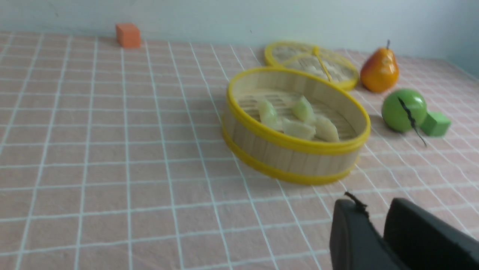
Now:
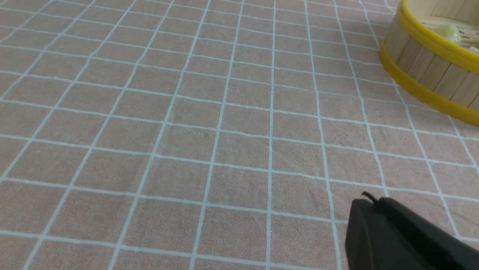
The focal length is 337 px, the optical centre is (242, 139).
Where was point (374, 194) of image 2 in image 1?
out of view
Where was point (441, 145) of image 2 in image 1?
[271, 209]
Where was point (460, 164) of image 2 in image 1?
[286, 222]
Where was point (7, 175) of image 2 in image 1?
out of view
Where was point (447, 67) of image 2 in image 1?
[266, 145]
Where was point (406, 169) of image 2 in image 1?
[246, 240]
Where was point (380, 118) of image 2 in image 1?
[224, 195]
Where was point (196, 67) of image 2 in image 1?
[48, 179]
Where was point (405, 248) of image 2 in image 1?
on the gripper
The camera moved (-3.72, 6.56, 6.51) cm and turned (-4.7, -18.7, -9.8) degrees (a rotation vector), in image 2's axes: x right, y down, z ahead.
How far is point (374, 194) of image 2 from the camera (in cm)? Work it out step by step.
Match in image 1: out of view, so can't triangulate
Estimated depth ≈ 28.0 cm
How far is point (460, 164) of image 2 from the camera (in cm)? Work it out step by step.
Match in image 1: (286, 222)
Lens distortion: small
Corrected for the turn = (286, 222) rotated by (4.7, 18.7, 9.8) degrees = (390, 216)
Parallax in x = 390 - 460 = -70 px
Pixels from centre = 390 - 242 = 148 px
Depth = (focal length · move right - pixels from centre · move ahead) / parallax = (337 · (-3.72) - 148 · 6.51) / (-70) = (-1253.64 - 963.48) / (-70) = -2217.12 / (-70) = 31.7 cm
